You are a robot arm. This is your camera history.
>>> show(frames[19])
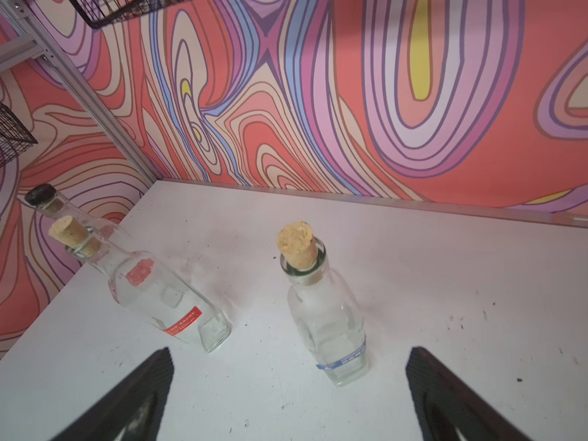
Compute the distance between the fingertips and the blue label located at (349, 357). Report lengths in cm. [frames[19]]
17.6

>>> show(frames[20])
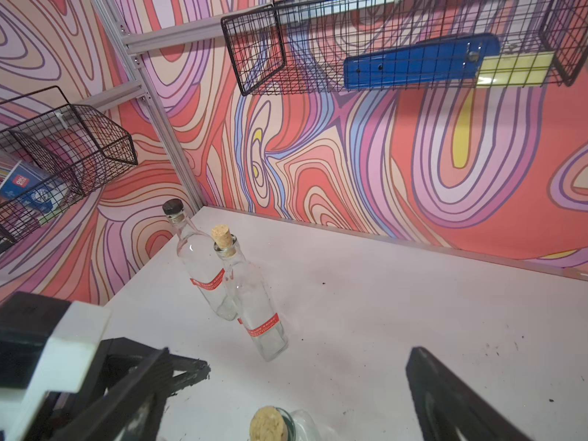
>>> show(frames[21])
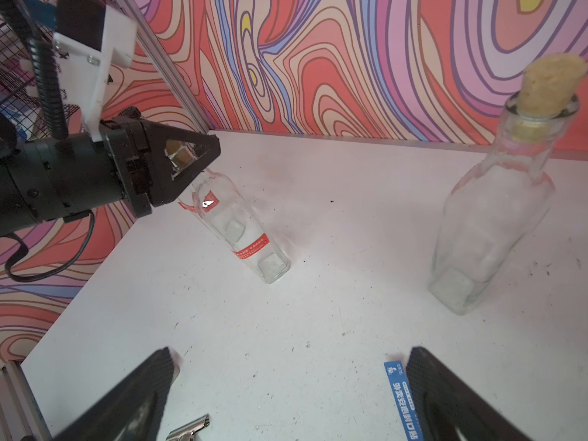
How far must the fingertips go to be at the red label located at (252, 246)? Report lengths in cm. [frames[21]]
26.6

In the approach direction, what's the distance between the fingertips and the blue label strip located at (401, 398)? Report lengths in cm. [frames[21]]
11.2

